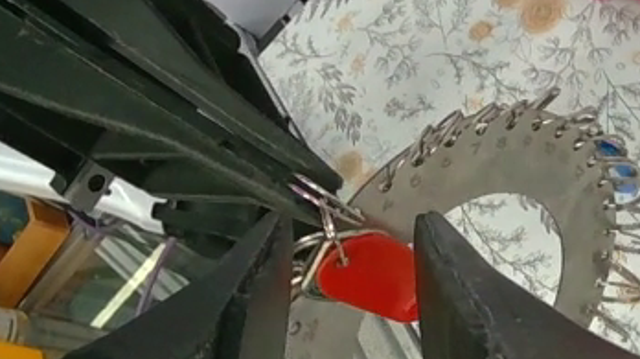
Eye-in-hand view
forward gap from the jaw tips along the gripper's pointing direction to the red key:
5mm.
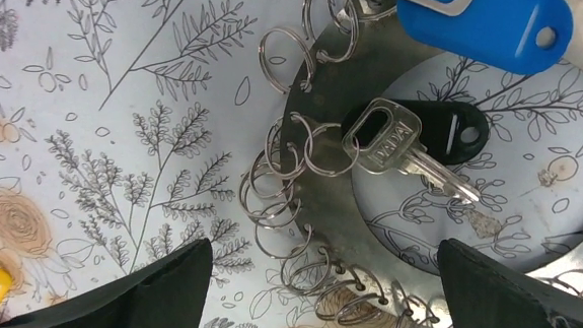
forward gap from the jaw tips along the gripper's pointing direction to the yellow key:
24mm.
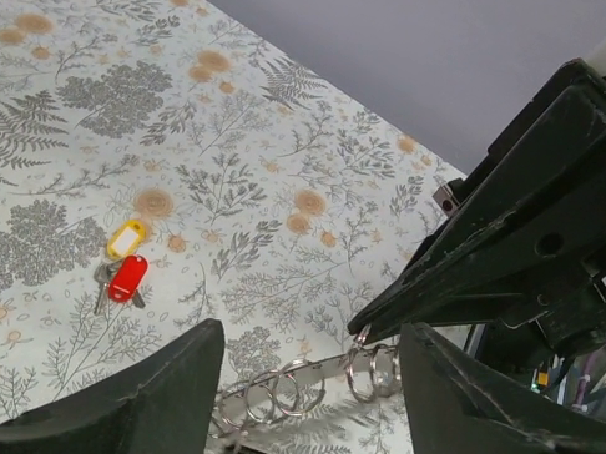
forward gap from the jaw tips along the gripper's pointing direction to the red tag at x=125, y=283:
191mm.
